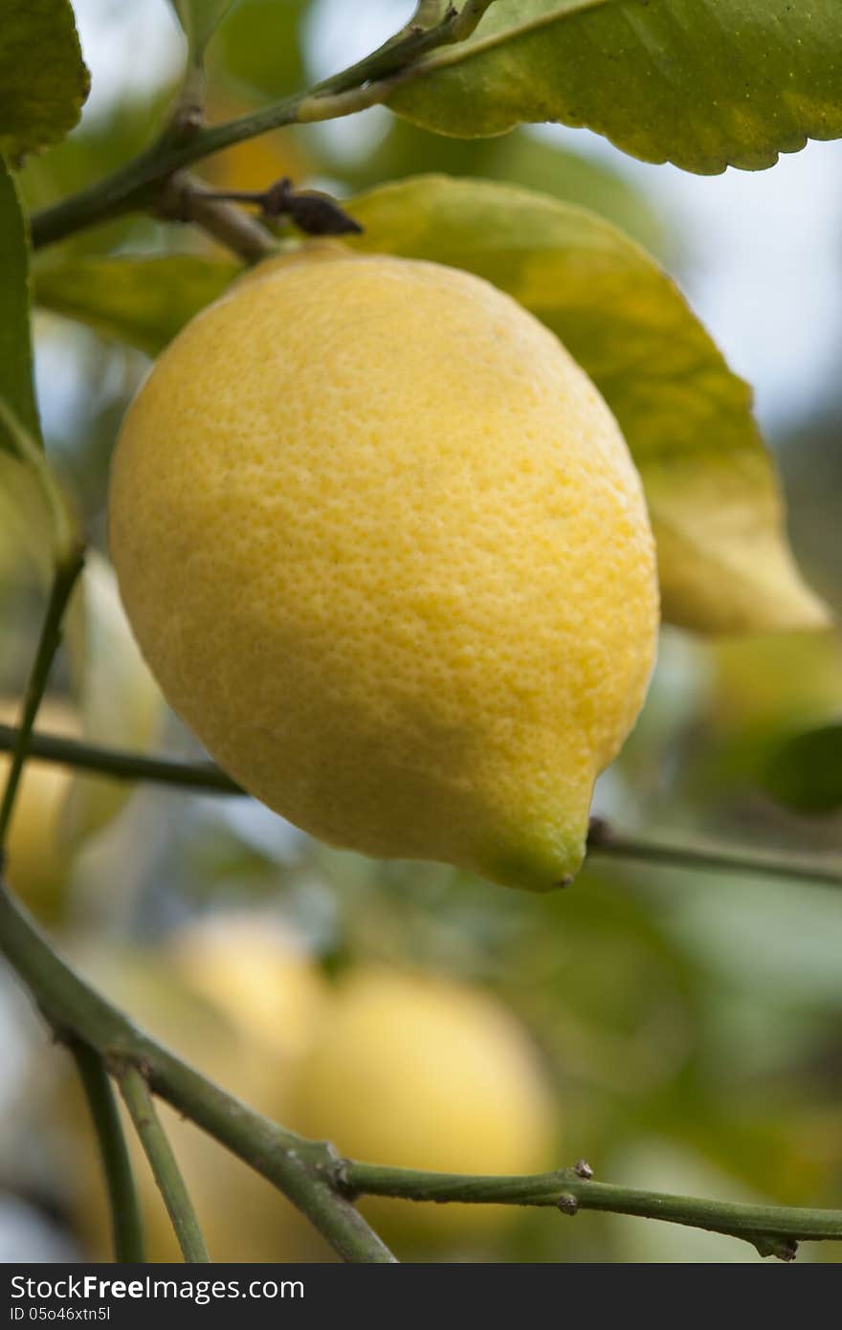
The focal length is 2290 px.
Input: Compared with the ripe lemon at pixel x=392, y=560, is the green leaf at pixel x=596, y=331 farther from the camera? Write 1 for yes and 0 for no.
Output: 1
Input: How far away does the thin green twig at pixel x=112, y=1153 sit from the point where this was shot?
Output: 30.4 cm.
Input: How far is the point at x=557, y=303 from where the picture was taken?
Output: 32.8 cm.
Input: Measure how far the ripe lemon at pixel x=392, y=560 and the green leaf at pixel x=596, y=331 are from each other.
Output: 7.6 cm.
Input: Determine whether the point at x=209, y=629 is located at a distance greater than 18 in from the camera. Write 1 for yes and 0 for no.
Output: 0
